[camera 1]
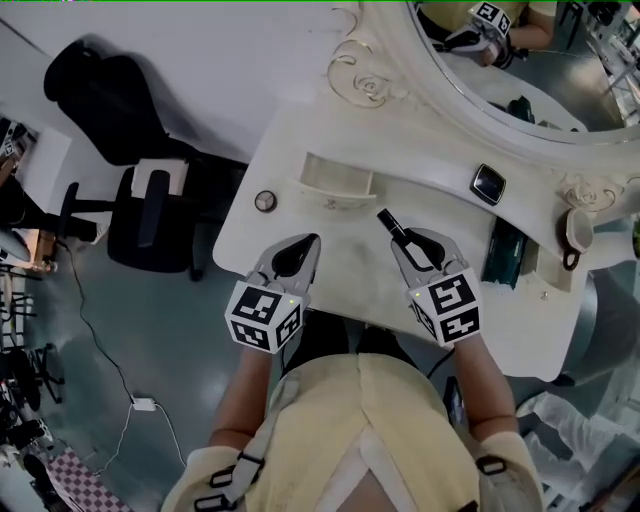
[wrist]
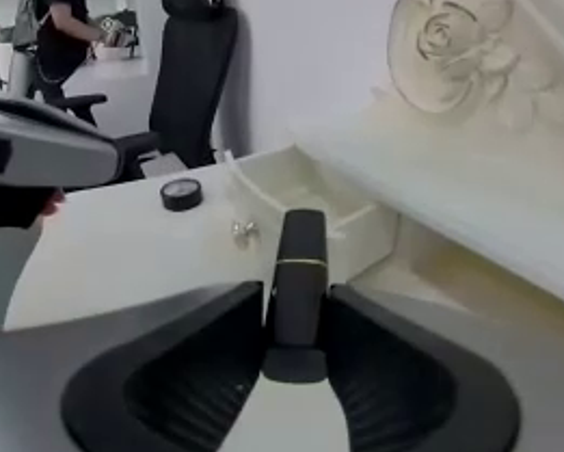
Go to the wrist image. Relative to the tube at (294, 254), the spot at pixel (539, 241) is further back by 57 mm.
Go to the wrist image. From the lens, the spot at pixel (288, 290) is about 99 mm away.
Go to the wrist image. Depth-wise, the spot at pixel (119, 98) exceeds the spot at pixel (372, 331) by 1131 mm.
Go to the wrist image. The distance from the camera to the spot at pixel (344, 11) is 413 mm.
